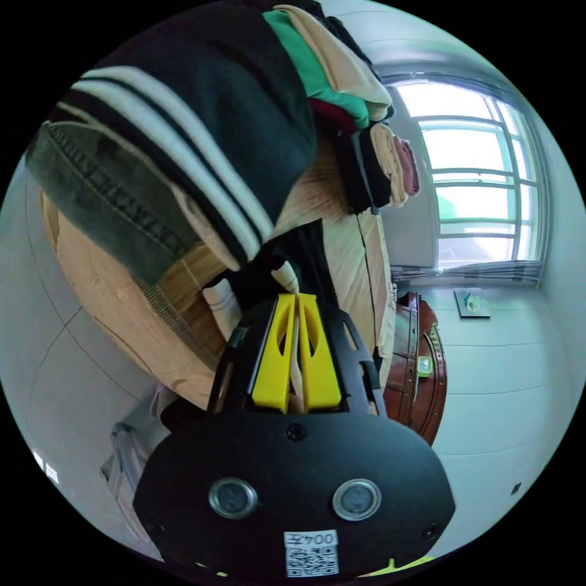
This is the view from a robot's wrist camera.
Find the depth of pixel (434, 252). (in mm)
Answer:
2288 mm
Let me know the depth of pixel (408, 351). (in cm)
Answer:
174.1 cm
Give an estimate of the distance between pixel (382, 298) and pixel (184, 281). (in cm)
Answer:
165.2 cm
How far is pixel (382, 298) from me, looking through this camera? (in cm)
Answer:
151.8 cm
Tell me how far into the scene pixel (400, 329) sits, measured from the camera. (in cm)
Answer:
200.8 cm
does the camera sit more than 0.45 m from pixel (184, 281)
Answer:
nope
